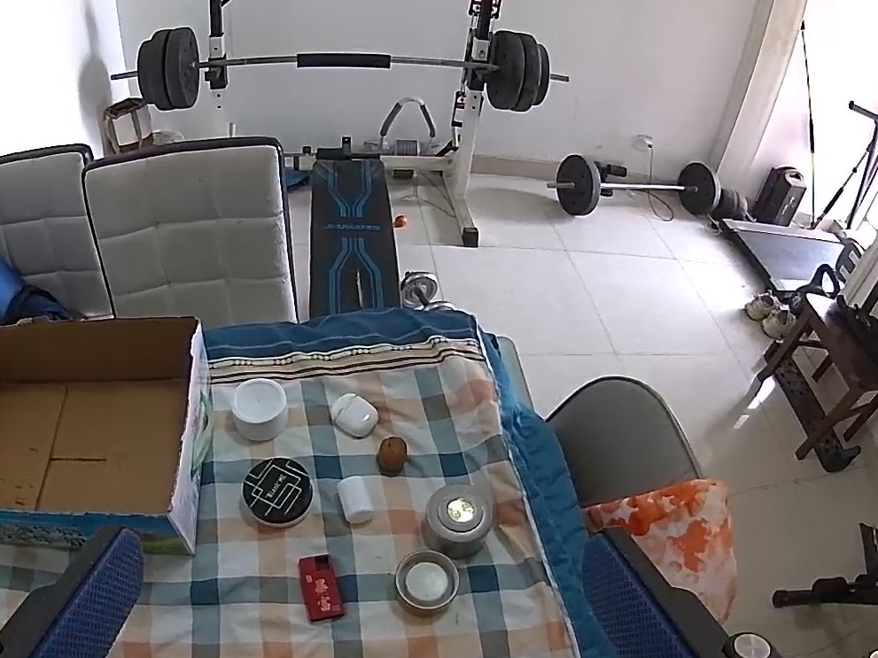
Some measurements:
1. Seen from the camera, which direction should I sweep my arm to get from the white jar over to the walnut: left or right?
Right.
2. If one sentence says the white jar is not left of centre and another says the white jar is not right of centre, which sentence is wrong, the first or the second?
The first.
3. For a narrow frame that holds only half the photo, left or right, which half should go in so the part of the empty open cardboard box @ x=64, y=433 is excluded?
Right.
